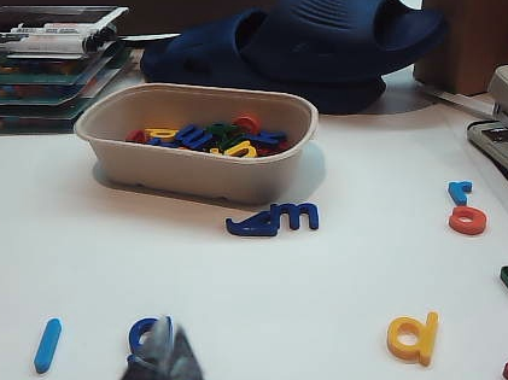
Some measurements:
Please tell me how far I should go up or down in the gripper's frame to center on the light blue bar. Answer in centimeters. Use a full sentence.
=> Seen from the wrist camera, the light blue bar sits off the gripper axis vertically, at 17.2 centimetres down.
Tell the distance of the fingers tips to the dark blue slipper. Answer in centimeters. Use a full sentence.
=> The gap from the gripper tips to the dark blue slipper is around 43.3 centimetres.
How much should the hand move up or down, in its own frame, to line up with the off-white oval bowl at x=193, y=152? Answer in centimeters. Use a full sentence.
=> The TCP, moving up or down in the gripper's own frame to center on the off-white oval bowl at x=193, y=152, needs to go 13.4 centimetres down.
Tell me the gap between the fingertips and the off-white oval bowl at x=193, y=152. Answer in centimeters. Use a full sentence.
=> Right now, the off-white oval bowl is 28.9 centimetres from the gripper tips.
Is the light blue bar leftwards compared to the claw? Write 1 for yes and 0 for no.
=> 1
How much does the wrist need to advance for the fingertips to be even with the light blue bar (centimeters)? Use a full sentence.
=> The fingertips would draw level with the light blue bar after a forward move of 12.7 centimetres.
